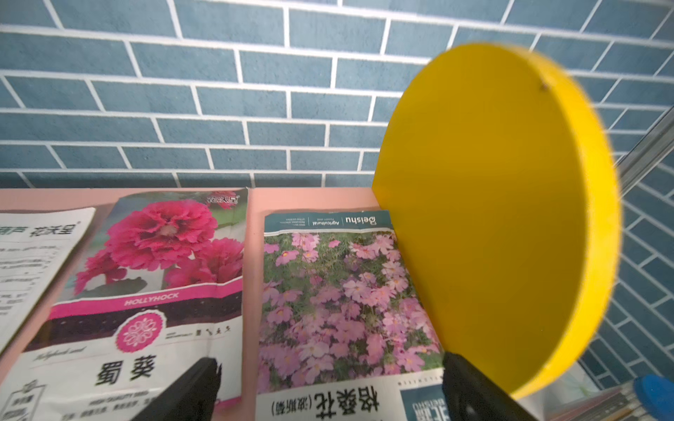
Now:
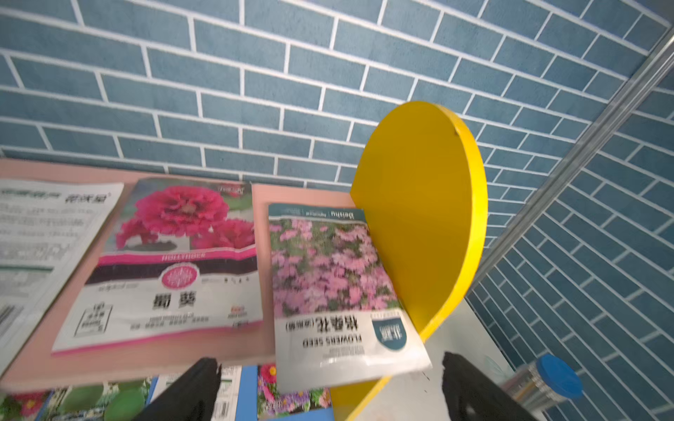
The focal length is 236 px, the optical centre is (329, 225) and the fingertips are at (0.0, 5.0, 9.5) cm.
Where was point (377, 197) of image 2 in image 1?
[407, 188]
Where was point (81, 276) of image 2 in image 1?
[23, 338]
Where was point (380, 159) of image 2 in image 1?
[413, 134]
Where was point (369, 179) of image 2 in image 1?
[397, 164]
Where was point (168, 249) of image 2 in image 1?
[134, 291]
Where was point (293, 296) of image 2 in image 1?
[285, 356]
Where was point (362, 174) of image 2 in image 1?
[387, 161]
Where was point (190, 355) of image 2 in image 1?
out of view
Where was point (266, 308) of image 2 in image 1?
[246, 377]
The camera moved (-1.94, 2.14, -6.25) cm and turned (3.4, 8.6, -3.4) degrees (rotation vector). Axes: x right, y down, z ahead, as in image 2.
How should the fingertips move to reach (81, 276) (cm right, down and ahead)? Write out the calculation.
Match in image 1: (23, 338)
Lens distortion: small
With the camera's turn undone = (23, 338) rotated by (-3.4, -8.6, 3.4) degrees = (-120, 364)
Parallax in x = -120 - 81 = -201 px
Pixels from centre = -120 - 329 = -449 px
Depth = (focal length * move right - pixels from centre * move ahead) / parallax = (236 * (-1.94) - (-449) * (-6.25)) / (-201) = (-457.84 - 2806.25) / (-201) = -3264.09 / (-201) = 16.2 cm
Right of the camera ~ -17.1 cm
Down from the camera ~ 3.3 cm
Offset = (right, down, depth) - fingertips = (-17.1, 3.3, 16.2) - (0.0, 5.0, 9.5) = (-17.1, -1.7, 6.7) cm
Would closing now pinch that exact spot? no
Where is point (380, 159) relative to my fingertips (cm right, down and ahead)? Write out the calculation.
Match in image 1: (413, 134)
Lens distortion: small
With the camera's turn undone = (413, 134) rotated by (-3.4, -8.6, 3.4) degrees = (378, 157)
Parallax in x = 378 - 380 = -2 px, too small to triangulate
Depth ~ 25.6 cm
Right of the camera ~ 5.5 cm
Down from the camera ~ -6.6 cm
Offset = (right, down, depth) - fingertips = (5.5, -6.6, 25.6) - (0.0, 5.0, 9.5) = (5.5, -11.6, 16.1) cm
Would closing now pinch that exact spot? no
